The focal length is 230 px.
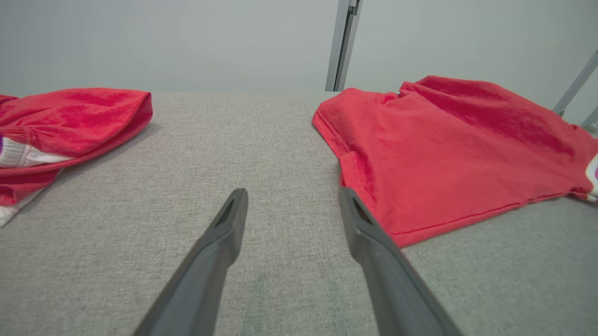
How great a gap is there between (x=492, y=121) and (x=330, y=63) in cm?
49.5

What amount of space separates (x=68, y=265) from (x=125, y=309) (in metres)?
0.056

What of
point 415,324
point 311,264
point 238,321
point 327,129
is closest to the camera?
point 415,324

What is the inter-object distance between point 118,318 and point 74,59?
73.1 centimetres

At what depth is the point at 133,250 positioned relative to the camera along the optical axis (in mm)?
154

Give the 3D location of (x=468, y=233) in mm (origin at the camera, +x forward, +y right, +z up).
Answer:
(190, 146, -46)

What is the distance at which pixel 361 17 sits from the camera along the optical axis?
0.616 metres

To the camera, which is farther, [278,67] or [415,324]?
[278,67]

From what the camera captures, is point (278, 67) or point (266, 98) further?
point (278, 67)

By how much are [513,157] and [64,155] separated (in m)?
0.455

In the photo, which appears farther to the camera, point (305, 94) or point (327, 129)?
point (305, 94)

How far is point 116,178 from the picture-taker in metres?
0.200

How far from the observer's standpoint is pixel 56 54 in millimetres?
527

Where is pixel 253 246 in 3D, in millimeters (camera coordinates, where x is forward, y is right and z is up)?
(164, -32, -49)

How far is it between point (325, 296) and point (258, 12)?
0.655 metres

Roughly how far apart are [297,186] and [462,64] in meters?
0.882

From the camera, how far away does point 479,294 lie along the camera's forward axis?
154 mm

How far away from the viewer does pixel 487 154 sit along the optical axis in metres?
0.254

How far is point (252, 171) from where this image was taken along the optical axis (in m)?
0.220

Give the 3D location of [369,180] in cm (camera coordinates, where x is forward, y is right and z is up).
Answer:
(20.0, 6.2, -0.1)

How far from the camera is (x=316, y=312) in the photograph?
13.8cm

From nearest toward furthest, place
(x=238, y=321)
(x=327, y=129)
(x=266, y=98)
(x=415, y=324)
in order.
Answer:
(x=415, y=324)
(x=238, y=321)
(x=327, y=129)
(x=266, y=98)

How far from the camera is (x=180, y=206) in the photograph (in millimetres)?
183
